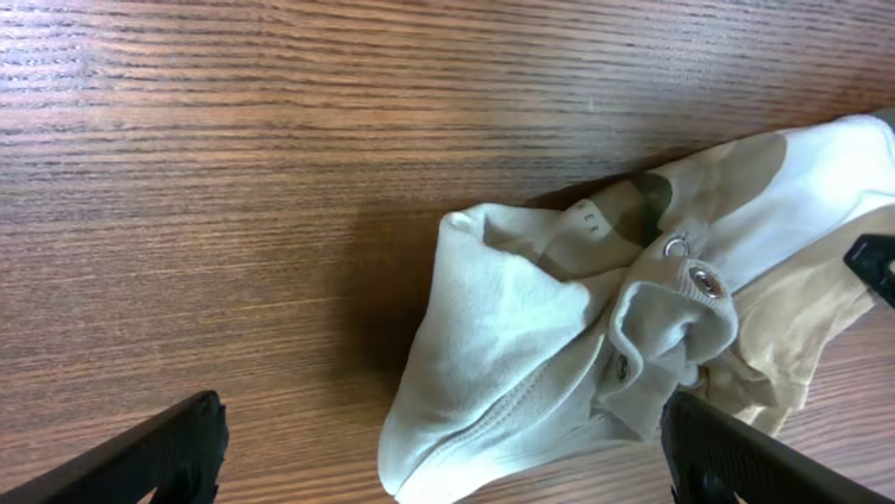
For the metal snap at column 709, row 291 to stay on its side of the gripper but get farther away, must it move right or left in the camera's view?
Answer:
Right
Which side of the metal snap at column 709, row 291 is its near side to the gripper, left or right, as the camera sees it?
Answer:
Left
